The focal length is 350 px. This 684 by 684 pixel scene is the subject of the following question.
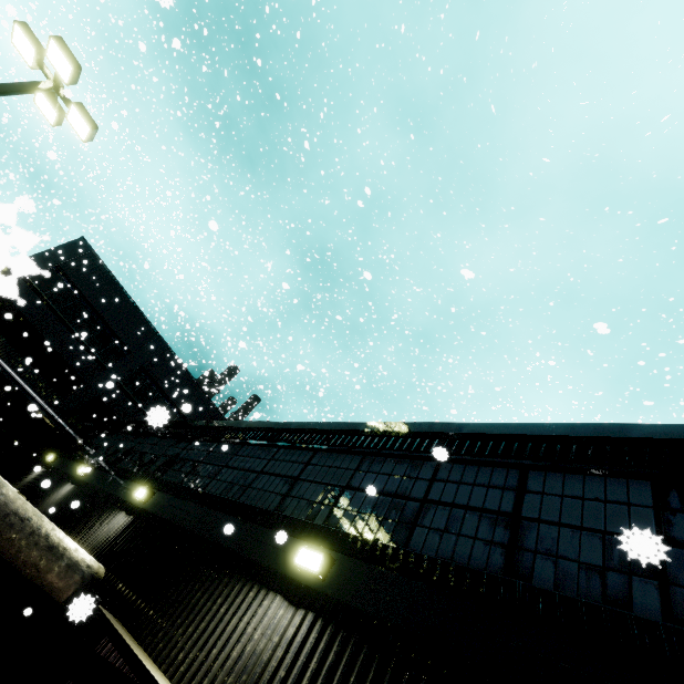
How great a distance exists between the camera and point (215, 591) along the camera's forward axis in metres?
5.11

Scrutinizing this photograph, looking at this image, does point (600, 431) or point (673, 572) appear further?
point (600, 431)

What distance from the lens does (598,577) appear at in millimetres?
3205

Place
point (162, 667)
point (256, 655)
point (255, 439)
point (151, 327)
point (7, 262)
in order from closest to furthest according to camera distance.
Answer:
point (7, 262)
point (256, 655)
point (162, 667)
point (255, 439)
point (151, 327)

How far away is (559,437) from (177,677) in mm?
5440

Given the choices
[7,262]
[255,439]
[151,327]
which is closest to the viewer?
[7,262]

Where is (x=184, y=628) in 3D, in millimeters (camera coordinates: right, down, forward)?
(-2132, 3873, 4833)

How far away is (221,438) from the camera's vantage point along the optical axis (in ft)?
31.5

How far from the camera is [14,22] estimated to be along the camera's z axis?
26.6 feet

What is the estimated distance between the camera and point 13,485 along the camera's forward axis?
16.4m

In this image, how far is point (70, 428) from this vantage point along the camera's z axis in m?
20.9

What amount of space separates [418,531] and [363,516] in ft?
3.05

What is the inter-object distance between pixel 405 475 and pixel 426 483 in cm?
40

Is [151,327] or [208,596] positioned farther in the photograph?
[151,327]

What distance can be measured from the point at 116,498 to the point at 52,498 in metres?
4.73

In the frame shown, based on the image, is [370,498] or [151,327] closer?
[370,498]

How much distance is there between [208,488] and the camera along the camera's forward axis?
26.0ft

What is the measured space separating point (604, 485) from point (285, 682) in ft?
12.9

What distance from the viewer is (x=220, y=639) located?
4.41 meters

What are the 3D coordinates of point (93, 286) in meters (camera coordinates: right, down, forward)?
(-16.67, -3.76, 23.94)

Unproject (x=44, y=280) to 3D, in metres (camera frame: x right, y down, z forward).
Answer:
(-18.46, -3.83, 22.19)

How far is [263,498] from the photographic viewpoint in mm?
6623

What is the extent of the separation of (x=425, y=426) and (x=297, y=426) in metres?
3.15
